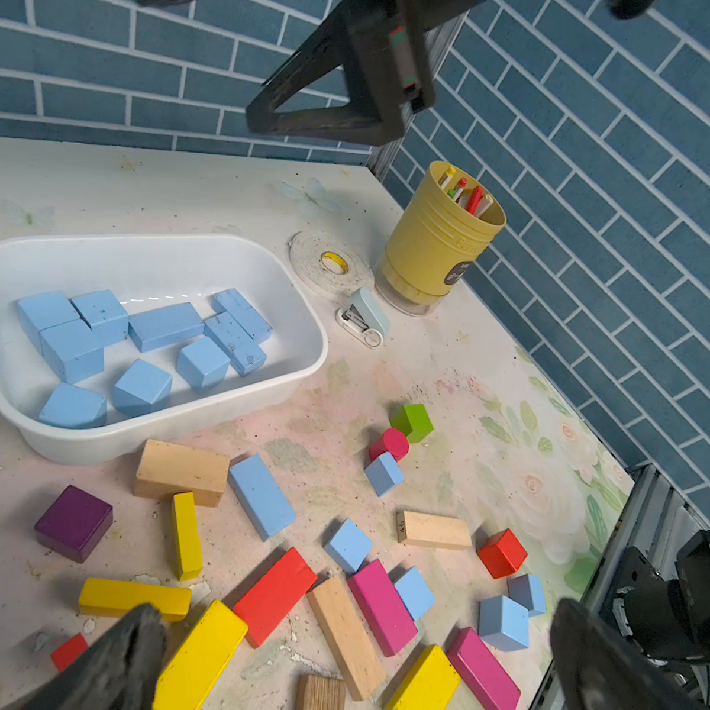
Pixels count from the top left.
How far must the end effector move forward until its tips are level with the purple cube seen at [73, 523]?
4.5 in
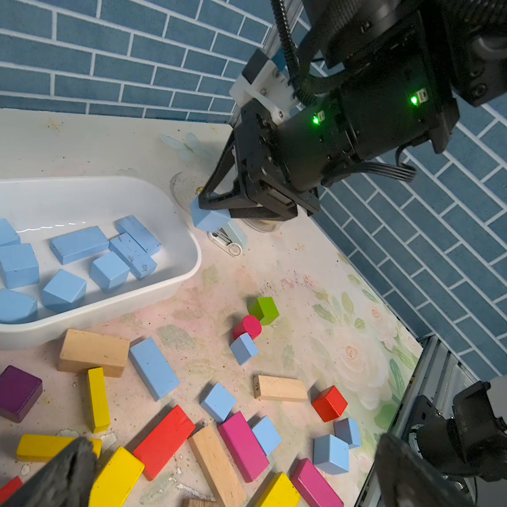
How far must the end effector move forward until its tips are level with the blue cube seen at [18, 259]?
8.0 in
